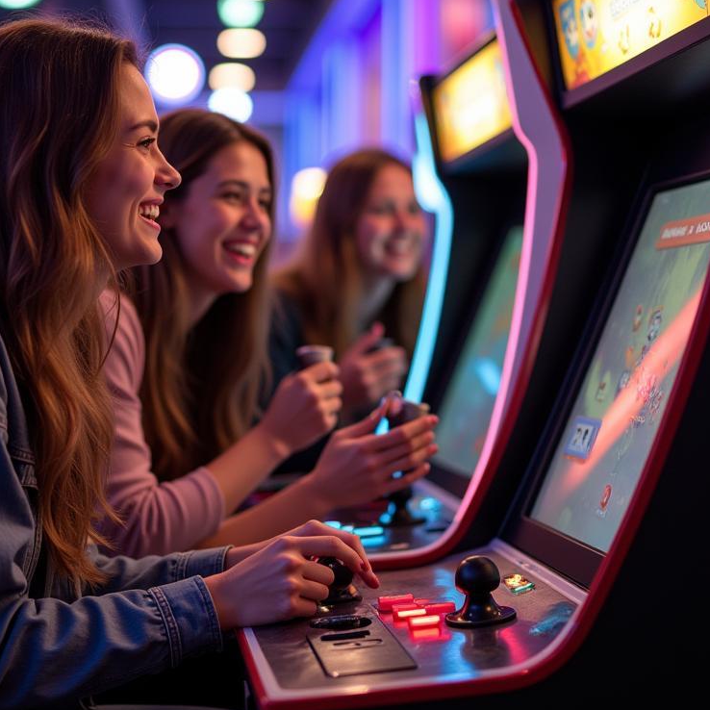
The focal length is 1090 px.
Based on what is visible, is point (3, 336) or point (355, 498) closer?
point (3, 336)

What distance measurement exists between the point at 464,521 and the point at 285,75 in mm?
11350

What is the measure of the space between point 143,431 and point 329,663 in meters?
1.03

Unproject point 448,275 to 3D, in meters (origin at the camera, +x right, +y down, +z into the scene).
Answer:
(0.20, -0.17, 2.35)

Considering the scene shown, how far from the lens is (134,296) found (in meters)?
2.04

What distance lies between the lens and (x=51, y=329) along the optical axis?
1.22 meters

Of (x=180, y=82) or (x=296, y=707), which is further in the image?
(x=180, y=82)

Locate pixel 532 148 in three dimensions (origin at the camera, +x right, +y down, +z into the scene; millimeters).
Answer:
(274, -319, 1687)

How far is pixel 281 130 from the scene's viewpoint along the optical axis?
15.0 meters

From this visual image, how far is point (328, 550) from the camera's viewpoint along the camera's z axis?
49.3 inches

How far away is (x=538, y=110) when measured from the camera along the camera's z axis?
1.65 metres

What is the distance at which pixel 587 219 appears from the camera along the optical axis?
1.63 m

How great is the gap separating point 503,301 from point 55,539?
1.29 meters

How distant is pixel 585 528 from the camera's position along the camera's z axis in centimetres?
144

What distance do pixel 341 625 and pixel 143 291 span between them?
38.2 inches

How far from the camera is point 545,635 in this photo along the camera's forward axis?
117 cm

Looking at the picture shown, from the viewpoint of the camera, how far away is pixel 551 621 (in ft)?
4.01

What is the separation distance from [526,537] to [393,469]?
299 millimetres

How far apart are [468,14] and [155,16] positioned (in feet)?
16.9

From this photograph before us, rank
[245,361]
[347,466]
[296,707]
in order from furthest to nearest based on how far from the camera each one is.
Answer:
1. [245,361]
2. [347,466]
3. [296,707]

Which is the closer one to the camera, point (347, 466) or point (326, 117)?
point (347, 466)

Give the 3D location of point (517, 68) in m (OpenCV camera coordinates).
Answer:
(0.25, -0.44, 1.67)

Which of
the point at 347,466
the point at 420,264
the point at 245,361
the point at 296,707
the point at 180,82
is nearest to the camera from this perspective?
the point at 296,707
